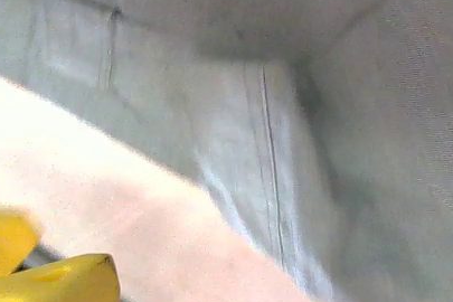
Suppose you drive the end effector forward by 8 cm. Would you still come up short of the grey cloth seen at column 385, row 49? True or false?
true
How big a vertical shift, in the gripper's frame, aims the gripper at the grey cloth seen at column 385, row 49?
up by 1.4 cm
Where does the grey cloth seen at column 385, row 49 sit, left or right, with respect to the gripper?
right
